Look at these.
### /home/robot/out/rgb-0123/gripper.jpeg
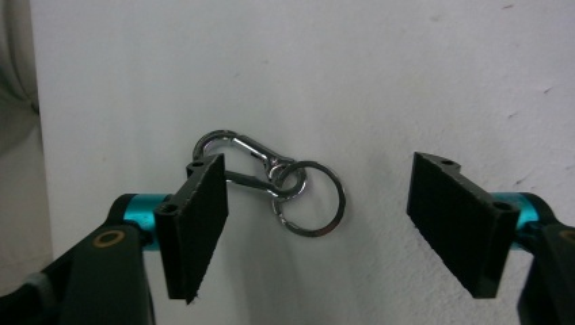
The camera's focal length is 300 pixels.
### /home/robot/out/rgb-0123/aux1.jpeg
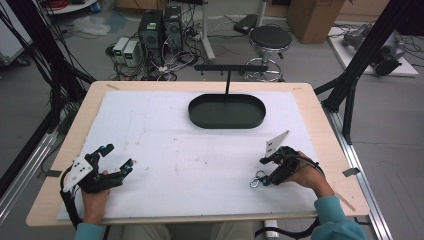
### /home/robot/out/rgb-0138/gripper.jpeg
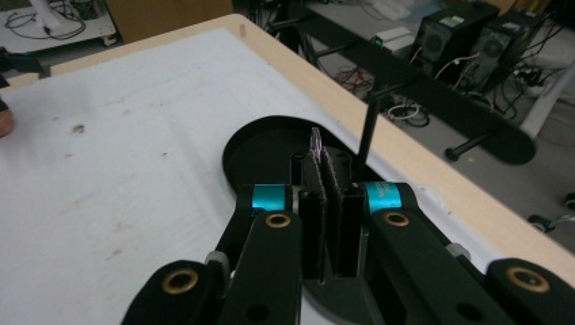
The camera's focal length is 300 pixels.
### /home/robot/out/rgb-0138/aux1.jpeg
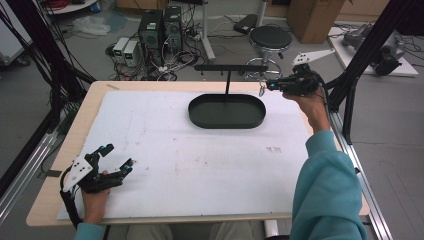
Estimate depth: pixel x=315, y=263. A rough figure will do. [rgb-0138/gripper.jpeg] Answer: 8 centimeters
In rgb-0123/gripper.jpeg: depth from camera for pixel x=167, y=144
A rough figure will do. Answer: 13 centimeters
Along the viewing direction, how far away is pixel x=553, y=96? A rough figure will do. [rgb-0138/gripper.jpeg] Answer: 144 centimeters
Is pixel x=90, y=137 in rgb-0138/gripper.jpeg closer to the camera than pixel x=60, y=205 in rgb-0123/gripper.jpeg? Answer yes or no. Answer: no
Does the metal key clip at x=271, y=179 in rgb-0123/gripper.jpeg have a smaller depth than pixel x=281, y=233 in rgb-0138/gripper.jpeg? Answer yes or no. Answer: no
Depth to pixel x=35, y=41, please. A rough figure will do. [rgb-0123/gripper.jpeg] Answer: 15 centimeters
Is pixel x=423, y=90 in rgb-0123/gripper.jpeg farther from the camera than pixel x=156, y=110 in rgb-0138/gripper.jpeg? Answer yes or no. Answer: no
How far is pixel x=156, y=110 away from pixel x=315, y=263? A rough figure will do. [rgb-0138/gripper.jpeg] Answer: 46 centimeters
